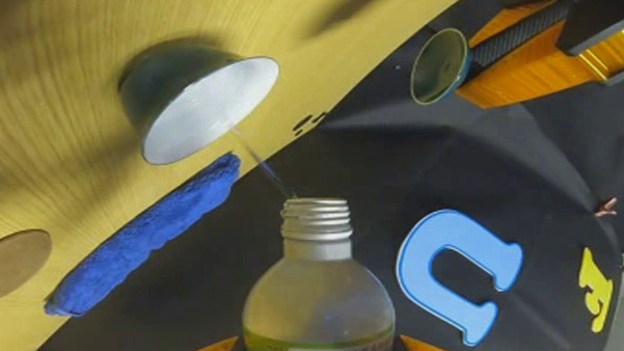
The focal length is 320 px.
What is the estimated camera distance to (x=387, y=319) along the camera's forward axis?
11.0 cm

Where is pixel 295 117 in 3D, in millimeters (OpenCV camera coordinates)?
(-28, -111, 522)

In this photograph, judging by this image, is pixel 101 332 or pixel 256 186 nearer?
pixel 101 332

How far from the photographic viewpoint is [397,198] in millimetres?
693

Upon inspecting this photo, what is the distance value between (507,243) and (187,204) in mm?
660

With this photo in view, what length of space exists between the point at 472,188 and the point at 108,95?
27.10 inches

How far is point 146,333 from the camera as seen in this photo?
14.78 inches

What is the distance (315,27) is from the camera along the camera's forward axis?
253 mm

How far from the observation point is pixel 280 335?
98mm

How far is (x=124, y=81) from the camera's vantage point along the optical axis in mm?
132

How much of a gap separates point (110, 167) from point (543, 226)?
2.644 feet

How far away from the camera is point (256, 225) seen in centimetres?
54.9

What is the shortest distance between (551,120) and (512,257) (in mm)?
383

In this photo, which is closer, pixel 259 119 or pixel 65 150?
pixel 65 150

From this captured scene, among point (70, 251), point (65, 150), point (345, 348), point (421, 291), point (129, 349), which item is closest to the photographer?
point (345, 348)

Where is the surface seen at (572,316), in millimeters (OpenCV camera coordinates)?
(701, 367, 512)

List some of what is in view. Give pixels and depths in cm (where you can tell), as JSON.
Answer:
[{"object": "cup", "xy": [198, 103]}, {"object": "coaster", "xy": [4, 266]}, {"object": "lid", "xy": [439, 65]}, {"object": "bottle", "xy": [318, 336], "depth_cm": 9.5}, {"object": "cloth", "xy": [144, 237], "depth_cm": 31.3}]

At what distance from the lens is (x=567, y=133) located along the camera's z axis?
1.782ft
